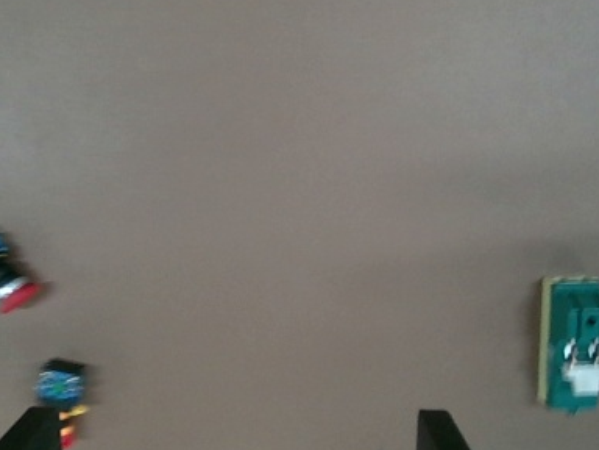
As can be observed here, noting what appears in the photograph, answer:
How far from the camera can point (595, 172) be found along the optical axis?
57.2 centimetres

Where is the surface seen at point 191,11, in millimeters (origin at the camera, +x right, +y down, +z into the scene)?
(-95, -186, 521)

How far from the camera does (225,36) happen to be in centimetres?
52.6

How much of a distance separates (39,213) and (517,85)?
17.60 inches

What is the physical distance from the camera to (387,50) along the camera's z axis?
1.770ft

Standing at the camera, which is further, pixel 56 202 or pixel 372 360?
pixel 372 360

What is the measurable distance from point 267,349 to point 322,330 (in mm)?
54

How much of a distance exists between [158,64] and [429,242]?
294mm

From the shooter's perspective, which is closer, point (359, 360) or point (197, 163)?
point (197, 163)

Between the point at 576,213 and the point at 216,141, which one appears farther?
the point at 576,213

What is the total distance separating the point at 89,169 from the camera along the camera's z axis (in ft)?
1.745

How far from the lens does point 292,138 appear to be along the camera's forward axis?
1.782 feet

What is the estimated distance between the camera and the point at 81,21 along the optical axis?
0.514 meters

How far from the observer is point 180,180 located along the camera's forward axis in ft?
1.772

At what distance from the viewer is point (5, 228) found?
533mm

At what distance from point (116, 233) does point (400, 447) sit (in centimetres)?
33.9

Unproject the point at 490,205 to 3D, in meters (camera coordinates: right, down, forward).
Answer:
(0.177, -0.018, 0.567)

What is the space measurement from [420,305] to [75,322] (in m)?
0.321

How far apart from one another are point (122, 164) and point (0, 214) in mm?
119

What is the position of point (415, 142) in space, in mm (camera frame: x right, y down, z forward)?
(105, -75, 553)

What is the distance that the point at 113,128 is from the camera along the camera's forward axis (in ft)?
1.735
